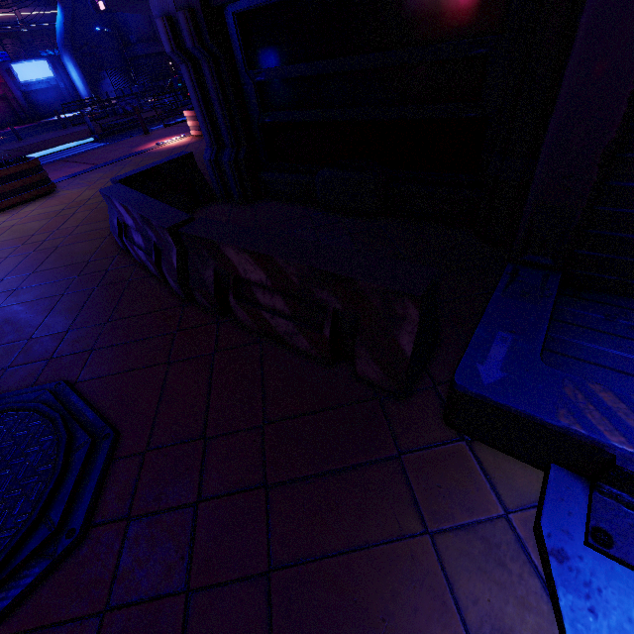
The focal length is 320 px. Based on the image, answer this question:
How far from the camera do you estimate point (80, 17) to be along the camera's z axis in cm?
3281

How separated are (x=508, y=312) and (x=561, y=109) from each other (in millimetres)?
1298

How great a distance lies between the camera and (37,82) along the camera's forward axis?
3297cm

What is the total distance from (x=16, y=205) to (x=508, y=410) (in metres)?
11.1

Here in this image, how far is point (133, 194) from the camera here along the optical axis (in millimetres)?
4254

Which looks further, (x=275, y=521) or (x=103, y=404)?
(x=103, y=404)

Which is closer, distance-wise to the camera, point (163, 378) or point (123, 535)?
point (123, 535)

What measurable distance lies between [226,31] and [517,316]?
17.8 feet

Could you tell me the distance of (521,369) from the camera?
74.8 inches

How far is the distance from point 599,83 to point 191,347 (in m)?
3.54

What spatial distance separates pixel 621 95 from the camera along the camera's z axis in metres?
1.79

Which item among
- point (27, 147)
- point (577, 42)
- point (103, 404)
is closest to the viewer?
point (577, 42)

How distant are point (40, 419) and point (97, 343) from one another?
0.98 m

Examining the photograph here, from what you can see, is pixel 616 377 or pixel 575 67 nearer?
pixel 575 67

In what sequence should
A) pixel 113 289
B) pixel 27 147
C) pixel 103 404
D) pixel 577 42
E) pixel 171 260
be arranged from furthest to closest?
pixel 27 147 > pixel 113 289 > pixel 171 260 > pixel 103 404 > pixel 577 42

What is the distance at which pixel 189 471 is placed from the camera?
2180 millimetres

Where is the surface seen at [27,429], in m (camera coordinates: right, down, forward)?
(-2.30, 0.89, 2.52)

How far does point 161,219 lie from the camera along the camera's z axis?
3406mm

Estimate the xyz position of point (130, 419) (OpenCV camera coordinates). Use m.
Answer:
(-1.52, 0.83, 2.58)

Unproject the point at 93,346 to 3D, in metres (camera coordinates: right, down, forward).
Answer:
(-2.36, 0.31, 3.36)

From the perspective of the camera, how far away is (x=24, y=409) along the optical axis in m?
2.67

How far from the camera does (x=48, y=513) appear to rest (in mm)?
2012

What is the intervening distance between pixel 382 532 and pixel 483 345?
129 centimetres
